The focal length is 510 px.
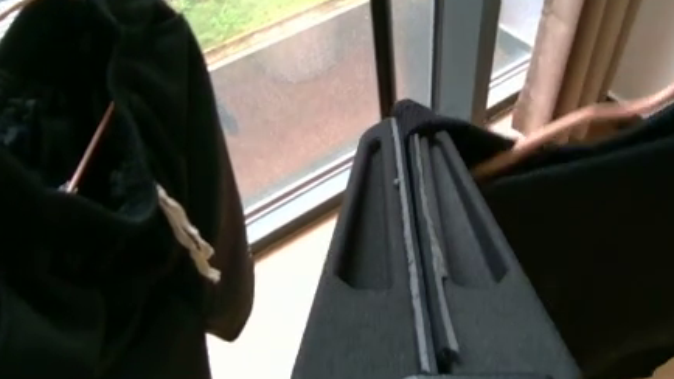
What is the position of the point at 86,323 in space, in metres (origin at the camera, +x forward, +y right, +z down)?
(0.341, -0.162, 0.086)

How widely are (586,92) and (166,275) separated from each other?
1.290 meters

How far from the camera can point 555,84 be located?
130.1 cm

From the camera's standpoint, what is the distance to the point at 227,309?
64.4 centimetres

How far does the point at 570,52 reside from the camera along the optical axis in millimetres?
1233

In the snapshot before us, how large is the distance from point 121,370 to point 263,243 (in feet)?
3.412

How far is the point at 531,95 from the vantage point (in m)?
1.369

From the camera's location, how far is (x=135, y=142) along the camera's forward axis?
392 mm

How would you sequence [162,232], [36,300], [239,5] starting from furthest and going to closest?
[239,5] > [162,232] > [36,300]

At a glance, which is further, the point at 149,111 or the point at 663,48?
the point at 663,48

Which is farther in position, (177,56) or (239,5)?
(239,5)

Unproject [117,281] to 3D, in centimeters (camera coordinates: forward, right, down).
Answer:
(39.5, -16.6, 6.9)

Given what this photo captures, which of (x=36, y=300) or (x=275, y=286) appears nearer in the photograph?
(x=36, y=300)

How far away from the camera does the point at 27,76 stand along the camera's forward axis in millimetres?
382

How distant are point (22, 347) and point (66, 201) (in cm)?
8.3

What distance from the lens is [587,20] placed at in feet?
3.760

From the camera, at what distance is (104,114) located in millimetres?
420

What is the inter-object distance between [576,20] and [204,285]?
1042 mm

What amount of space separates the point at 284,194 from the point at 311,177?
91mm

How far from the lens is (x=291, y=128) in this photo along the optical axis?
4.266 feet

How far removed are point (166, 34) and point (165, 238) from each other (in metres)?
0.195

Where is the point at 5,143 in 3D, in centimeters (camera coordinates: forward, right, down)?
(35.3, -22.6, -3.2)

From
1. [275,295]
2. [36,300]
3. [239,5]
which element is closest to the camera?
[36,300]
